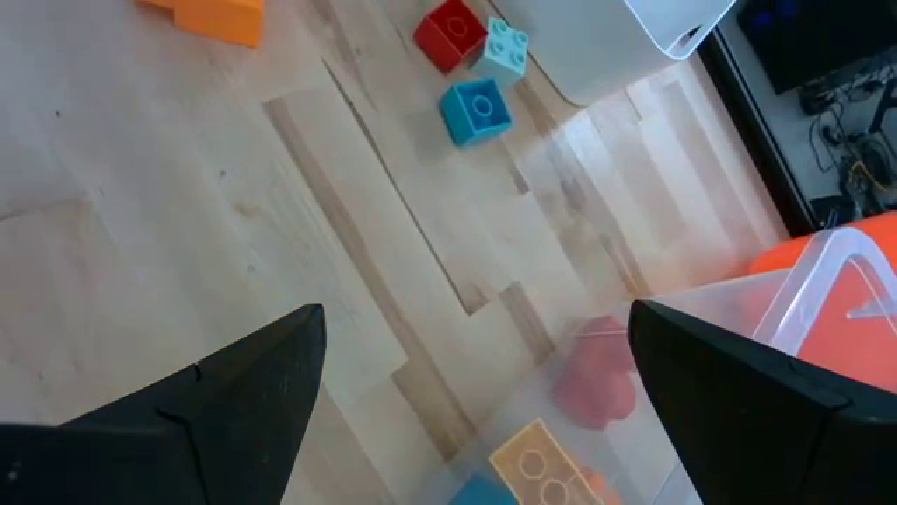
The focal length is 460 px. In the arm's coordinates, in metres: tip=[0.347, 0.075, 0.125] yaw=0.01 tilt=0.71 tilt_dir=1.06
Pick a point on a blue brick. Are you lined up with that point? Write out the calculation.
Blue brick: pixel (471, 104)
Spot straight below the gripper: (358, 345)
Gap right in the image ≈ 0.055 m
Gap up in the image ≈ 0.140 m
Image right, in the arm's axes = (cos(yaw), sin(yaw)) = (cos(0.01), sin(0.01)) = (1.000, 0.010)
Image up, in the arm's axes = (-sin(yaw), cos(yaw)) = (-0.010, 1.000)
Move = gap right × image right + gap up × image up = 0.055 × (1.000, 0.010) + 0.140 × (-0.010, 1.000) = (0.054, 0.141) m
Goal = tip + move = (0.347, 0.075) + (0.054, 0.141) = (0.401, 0.216) m
Distance to move = √(0.054² + 0.141²) = 0.151 m
Lined up (within 0.02 m)? 0.151 ≥ 0.02, so no
